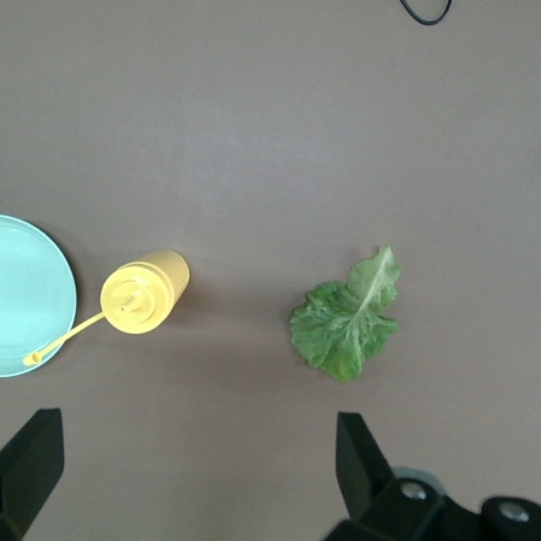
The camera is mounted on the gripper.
left or right the lettuce leaf at <347, 318>	Right
